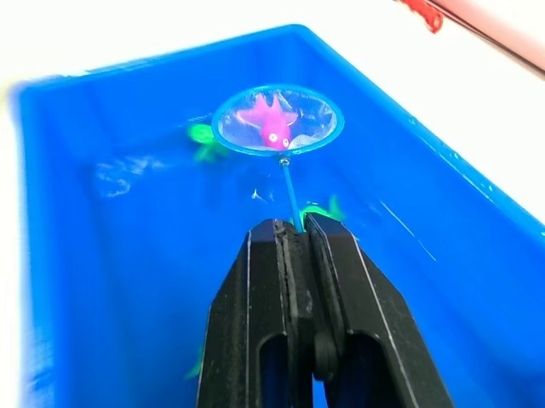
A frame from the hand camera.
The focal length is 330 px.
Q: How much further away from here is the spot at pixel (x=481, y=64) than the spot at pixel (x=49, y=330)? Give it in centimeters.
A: The gap is 27.7 centimetres.
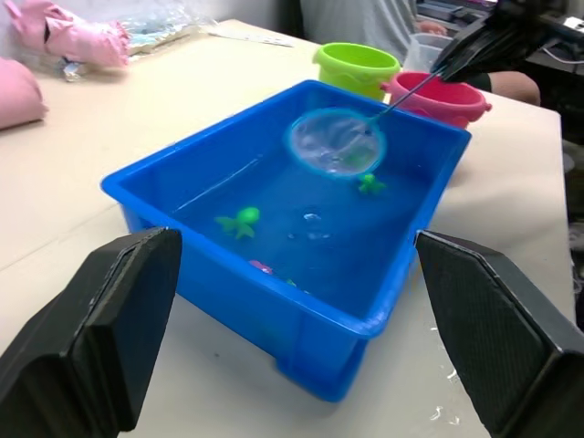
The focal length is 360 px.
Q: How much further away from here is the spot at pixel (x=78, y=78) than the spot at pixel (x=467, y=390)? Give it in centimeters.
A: The gap is 48.9 centimetres.
